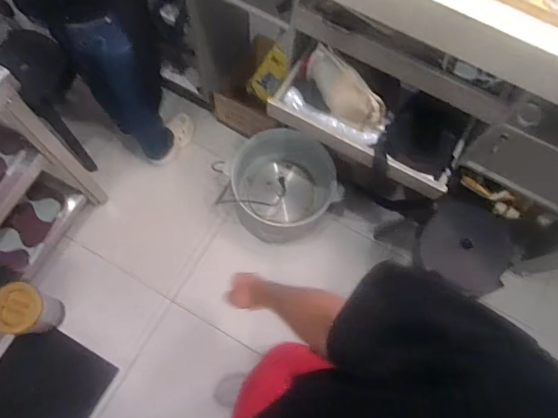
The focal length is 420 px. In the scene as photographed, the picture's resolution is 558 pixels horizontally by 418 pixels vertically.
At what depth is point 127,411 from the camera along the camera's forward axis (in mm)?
1458

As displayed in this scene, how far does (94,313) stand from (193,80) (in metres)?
1.026

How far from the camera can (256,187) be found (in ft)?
5.329

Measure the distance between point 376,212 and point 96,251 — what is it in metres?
1.112

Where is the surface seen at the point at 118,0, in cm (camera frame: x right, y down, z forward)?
(-46.4, -59.6, 120.8)

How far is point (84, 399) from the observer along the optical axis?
5.610 feet

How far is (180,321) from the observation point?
1.551m

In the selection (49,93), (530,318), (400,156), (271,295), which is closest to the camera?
(271,295)

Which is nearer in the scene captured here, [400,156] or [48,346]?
[400,156]

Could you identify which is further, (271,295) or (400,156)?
(400,156)

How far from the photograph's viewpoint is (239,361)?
1511mm

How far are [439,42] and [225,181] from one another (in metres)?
0.968

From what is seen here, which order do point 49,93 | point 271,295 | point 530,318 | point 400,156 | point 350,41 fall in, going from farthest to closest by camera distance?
point 530,318, point 49,93, point 400,156, point 350,41, point 271,295

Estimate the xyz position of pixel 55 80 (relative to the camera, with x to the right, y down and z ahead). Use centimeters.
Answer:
(-78.6, -44.6, 143.9)

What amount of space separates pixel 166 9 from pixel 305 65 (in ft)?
1.631

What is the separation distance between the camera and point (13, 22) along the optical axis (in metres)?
1.508

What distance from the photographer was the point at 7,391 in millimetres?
1523

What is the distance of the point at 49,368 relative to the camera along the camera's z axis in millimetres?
1644

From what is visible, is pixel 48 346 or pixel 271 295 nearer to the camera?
pixel 271 295

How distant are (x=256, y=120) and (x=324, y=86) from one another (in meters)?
0.465

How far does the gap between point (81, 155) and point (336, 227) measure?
101.4cm

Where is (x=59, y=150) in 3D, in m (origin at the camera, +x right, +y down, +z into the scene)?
(-0.689, -0.181, 1.273)

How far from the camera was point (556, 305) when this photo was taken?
1.580 meters
